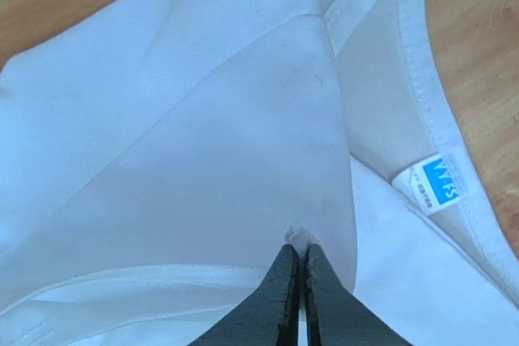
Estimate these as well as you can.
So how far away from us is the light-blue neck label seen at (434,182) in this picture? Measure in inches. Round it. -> Approx. 10 in.
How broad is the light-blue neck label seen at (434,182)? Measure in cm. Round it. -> Approx. 2 cm.
